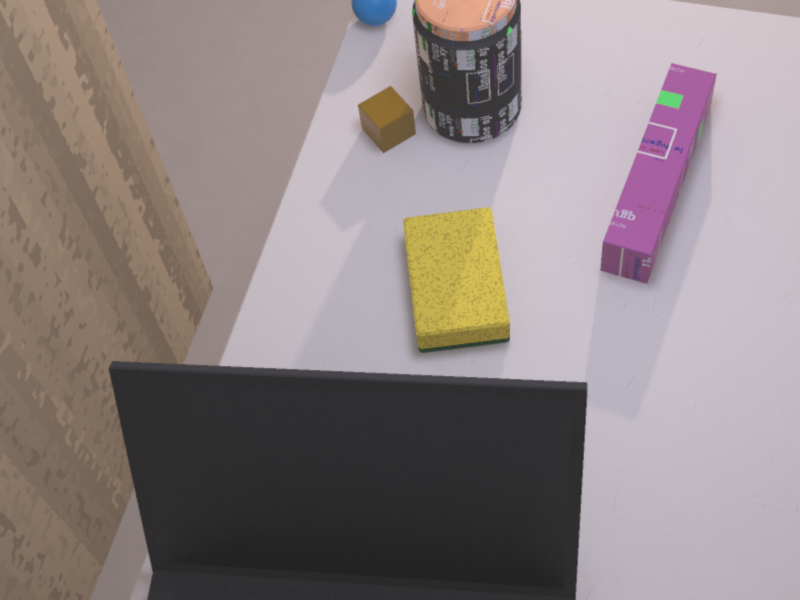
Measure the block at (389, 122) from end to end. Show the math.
Real size ≈ 4.8 cm
Edge pixels: (373, 95), (401, 142)
Size in the image = sqrt((401 - 373)^2 + (142 - 95)^2) = 55 px
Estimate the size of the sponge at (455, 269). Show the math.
Real size ≈ 11.6 cm
Edge pixels: (448, 212), (465, 347)
Size in the image = sqrt((465 - 448)^2 + (347 - 212)^2) = 136 px
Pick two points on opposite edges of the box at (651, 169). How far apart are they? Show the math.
Real size ≈ 4.2 cm
Edge pixels: (633, 163), (683, 180)
Size in the image = sqrt((683 - 633)^2 + (180 - 163)^2) = 53 px
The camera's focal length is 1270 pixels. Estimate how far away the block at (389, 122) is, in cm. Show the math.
Distance = focal length * real size / size in the image = 1270 * 4.8 / 55 = 110.8 cm
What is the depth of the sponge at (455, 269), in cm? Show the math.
Distance = focal length * real size / size in the image = 1270 * 11.6 / 136 = 108.3 cm
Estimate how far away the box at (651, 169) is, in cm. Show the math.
Distance = focal length * real size / size in the image = 1270 * 4.2 / 53 = 100.6 cm
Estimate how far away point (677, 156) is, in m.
1.035
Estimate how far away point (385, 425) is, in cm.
81.9
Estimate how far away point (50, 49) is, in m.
1.349
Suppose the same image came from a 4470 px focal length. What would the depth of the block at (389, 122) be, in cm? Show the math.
Distance = focal length * real size / size in the image = 4470 * 4.8 / 55 = 390.1 cm
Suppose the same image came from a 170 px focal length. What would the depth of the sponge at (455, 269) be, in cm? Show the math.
Distance = focal length * real size / size in the image = 170 * 11.6 / 136 = 14.5 cm
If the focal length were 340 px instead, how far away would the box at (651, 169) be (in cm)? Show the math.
Distance = focal length * real size / size in the image = 340 * 4.2 / 53 = 26.9 cm
